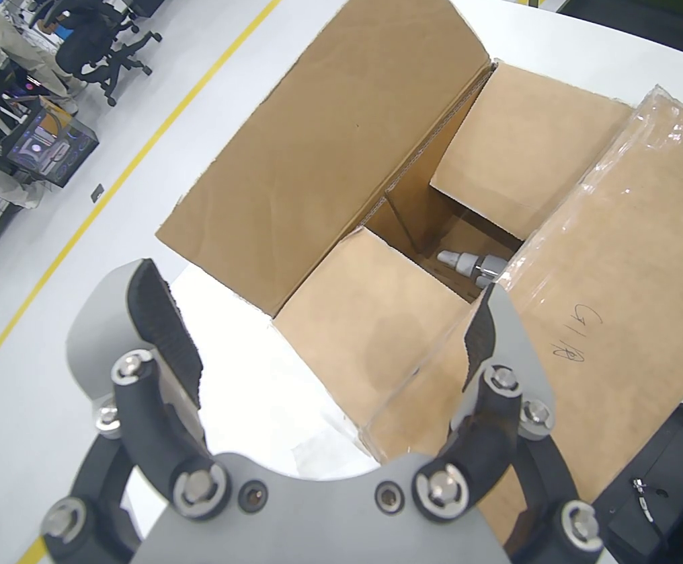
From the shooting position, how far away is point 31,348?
5.830 ft

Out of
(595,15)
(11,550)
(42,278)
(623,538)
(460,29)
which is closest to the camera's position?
(460,29)

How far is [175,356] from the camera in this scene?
0.321ft

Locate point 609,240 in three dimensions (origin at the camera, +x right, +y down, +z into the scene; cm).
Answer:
(17.2, -2.6, 20.7)

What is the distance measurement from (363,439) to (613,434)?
0.151 metres

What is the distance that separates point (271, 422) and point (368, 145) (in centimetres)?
37.2

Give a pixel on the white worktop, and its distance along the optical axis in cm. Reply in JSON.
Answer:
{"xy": [646, 46], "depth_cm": 38.4}

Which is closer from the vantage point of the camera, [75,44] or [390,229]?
[390,229]

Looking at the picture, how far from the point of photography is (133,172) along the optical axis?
6.274 ft

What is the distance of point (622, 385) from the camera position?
0.614ft

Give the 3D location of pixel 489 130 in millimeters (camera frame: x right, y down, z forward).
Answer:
(132, -135, 284)

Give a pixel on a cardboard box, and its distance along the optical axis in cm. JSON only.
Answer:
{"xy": [613, 262], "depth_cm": 20.3}

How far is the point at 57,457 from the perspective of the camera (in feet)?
4.714

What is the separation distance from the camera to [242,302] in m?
0.518

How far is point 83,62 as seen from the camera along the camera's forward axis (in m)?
2.113

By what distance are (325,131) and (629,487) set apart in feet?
2.535

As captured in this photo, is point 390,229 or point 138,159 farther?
point 138,159

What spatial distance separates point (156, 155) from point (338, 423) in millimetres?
2086

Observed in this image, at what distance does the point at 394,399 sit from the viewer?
0.230m
